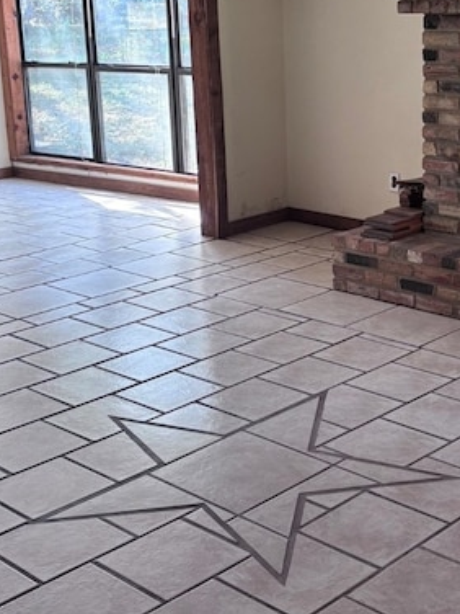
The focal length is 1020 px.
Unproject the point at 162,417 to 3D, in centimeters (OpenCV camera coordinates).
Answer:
(-25, 40, 386)

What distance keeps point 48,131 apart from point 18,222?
178cm

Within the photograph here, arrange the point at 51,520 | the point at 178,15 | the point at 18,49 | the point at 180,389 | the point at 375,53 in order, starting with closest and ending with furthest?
1. the point at 51,520
2. the point at 180,389
3. the point at 375,53
4. the point at 178,15
5. the point at 18,49

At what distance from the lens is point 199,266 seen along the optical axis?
5827 millimetres

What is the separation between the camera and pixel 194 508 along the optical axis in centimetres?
321

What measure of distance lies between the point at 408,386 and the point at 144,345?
4.06 feet

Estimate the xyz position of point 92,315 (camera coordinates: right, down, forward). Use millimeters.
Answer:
(-668, 37, 5084)

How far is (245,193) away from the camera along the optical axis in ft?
21.5

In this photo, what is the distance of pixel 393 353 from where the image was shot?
14.4 ft

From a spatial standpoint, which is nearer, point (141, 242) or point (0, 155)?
point (141, 242)

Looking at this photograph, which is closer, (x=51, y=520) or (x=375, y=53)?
(x=51, y=520)

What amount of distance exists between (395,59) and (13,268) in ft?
8.30

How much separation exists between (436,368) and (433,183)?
127 cm

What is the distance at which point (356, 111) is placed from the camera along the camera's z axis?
20.4ft

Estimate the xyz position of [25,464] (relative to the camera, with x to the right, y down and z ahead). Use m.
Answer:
(-0.68, 0.52, 3.56)

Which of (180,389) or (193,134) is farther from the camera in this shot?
(193,134)

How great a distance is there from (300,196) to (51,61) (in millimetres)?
2841

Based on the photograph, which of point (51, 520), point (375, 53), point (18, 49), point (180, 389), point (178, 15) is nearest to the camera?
point (51, 520)

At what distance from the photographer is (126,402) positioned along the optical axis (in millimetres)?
4019

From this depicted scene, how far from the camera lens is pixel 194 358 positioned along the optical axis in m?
4.43

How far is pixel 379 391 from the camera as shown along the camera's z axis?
4.01 meters

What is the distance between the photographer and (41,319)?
5.09 metres

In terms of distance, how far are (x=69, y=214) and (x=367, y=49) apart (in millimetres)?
2504
